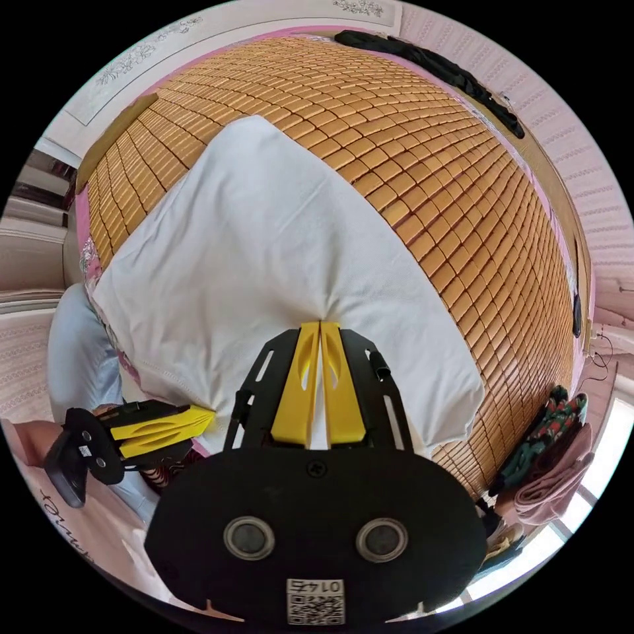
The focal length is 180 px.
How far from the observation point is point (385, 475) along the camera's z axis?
41 mm
